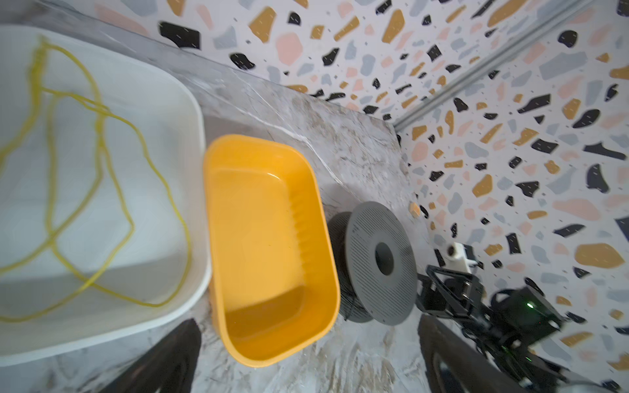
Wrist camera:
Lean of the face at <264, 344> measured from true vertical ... 9 deg
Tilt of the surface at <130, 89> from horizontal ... 84 deg
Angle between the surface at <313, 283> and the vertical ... 11 deg
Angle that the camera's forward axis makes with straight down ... 45 deg
